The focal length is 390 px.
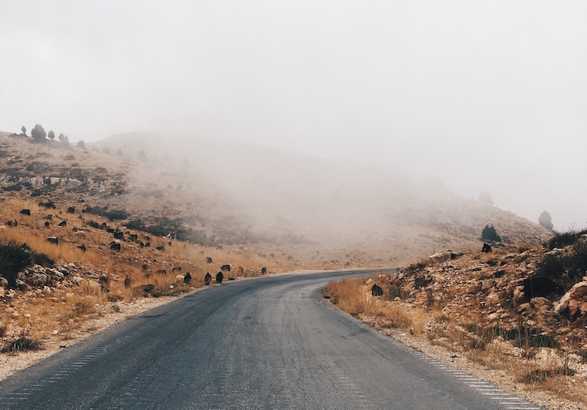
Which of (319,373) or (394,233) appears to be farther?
(394,233)

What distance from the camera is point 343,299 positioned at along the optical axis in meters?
17.4

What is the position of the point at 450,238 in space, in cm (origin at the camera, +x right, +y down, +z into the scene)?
(2910, 641, 7525)

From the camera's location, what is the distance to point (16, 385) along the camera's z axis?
5.80 metres

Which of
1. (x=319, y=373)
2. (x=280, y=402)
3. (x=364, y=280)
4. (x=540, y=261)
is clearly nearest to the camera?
(x=280, y=402)

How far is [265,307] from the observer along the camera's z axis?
15506 mm

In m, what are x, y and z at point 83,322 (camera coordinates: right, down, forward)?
(-6.53, 3.66, 11.50)

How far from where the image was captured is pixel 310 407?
518 cm

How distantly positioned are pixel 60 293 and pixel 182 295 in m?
5.89

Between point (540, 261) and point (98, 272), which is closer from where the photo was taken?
point (540, 261)

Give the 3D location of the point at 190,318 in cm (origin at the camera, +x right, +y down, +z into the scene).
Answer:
(-338, 375, 1243)

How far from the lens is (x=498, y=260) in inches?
627

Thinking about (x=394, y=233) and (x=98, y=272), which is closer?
(x=98, y=272)

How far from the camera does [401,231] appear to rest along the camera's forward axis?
7495 centimetres

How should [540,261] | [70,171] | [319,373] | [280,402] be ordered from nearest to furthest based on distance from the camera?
1. [280,402]
2. [319,373]
3. [540,261]
4. [70,171]

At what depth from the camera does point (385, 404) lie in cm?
540

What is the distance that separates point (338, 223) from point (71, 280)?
210 feet

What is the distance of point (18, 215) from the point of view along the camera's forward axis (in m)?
24.3

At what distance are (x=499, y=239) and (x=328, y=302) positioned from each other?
65.8 meters

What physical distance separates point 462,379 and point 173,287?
1654cm

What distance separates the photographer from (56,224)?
25773mm

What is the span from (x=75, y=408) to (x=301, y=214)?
75.2 metres

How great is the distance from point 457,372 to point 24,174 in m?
73.2
